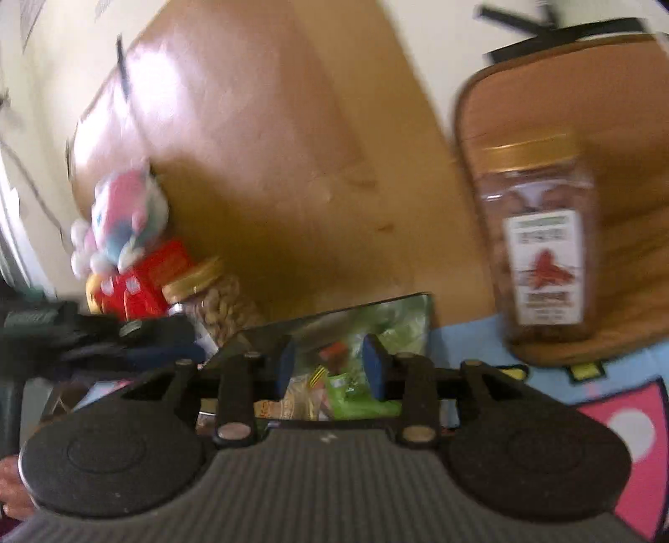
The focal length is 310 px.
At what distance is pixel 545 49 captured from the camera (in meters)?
0.182

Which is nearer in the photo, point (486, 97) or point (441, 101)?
point (486, 97)

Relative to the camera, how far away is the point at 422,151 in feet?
0.969

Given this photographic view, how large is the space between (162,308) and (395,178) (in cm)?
33.5

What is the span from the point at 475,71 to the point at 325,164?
0.640 ft

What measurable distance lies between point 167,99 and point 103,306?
13.95 inches

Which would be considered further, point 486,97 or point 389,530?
point 486,97

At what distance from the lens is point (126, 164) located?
1.500ft

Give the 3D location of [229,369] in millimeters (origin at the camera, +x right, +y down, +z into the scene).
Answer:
(-28, 30, 84)

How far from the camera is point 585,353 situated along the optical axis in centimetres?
17.3

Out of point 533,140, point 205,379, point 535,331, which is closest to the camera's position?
point 205,379

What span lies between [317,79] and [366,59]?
58mm

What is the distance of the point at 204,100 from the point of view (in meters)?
0.348

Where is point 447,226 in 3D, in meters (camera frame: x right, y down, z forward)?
(0.133, -0.045, 0.324)

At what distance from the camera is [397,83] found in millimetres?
268

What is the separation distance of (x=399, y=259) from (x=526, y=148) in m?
0.212

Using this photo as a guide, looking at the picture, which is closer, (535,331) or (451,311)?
(535,331)

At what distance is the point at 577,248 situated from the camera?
0.166 meters

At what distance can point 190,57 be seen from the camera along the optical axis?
32.0cm

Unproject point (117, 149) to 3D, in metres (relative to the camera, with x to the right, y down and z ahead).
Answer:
(-0.384, -0.216, 0.448)

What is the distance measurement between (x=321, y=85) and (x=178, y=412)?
1.074 feet

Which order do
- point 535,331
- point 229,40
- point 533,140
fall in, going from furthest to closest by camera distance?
1. point 229,40
2. point 535,331
3. point 533,140

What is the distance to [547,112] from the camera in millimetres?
207
